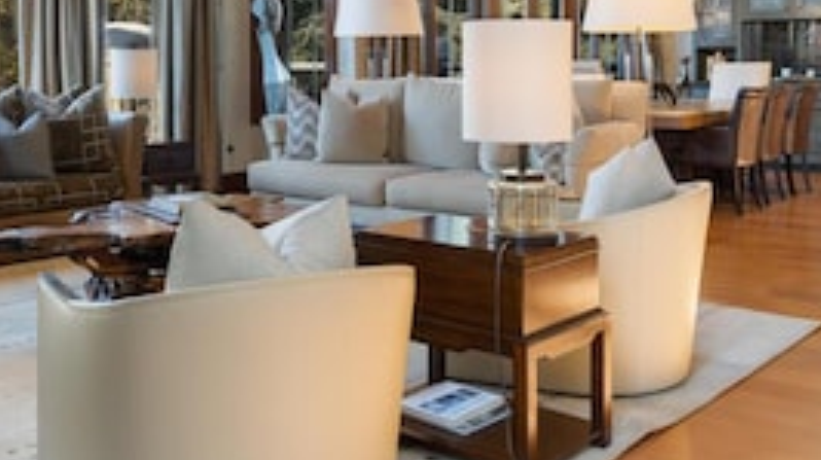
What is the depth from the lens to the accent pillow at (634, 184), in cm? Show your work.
Opposite edges: (579, 217), (671, 173)
Real span across the line of sight ≈ 34.1 cm
Span in pixels = √((671 - 579)² + (217 - 173)²) = 102 px
Focal length ≈ 950 px
Distance from the camera = focal length × real span / span in pixels = 950 × 34.1 / 102 = 317.6 cm
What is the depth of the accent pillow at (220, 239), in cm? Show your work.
Opposite edges: (166, 269), (290, 269)
Real span across the line of sight ≈ 24.9 cm
Span in pixels = 290 - 166 = 124 px
Distance from the camera = focal length × real span / span in pixels = 950 × 24.9 / 124 = 190.8 cm
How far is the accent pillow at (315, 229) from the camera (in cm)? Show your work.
Opposite edges: (261, 234), (353, 234)
Real span across the line of sight ≈ 20.2 cm
Span in pixels = 353 - 261 = 92 px
Distance from the camera = focal length × real span / span in pixels = 950 × 20.2 / 92 = 208.6 cm
